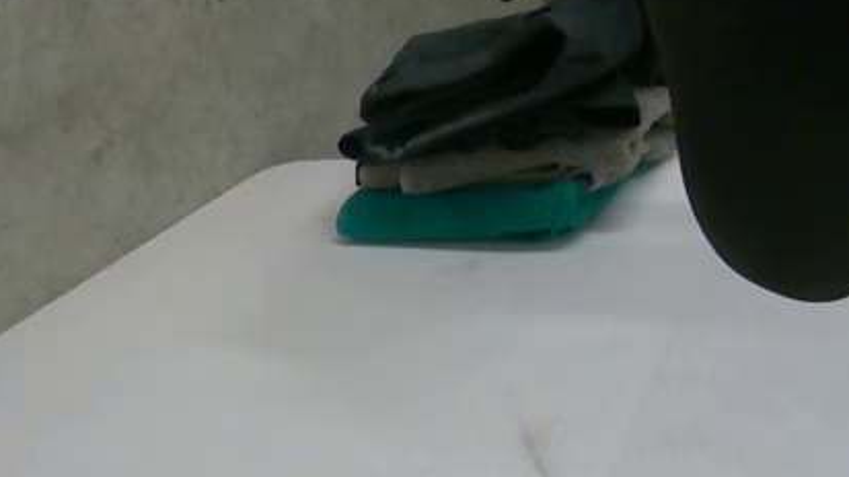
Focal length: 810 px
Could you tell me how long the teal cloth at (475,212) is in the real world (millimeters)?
~210 mm
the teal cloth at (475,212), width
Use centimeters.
~4.5 cm
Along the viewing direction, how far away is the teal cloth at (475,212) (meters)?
~0.597 m
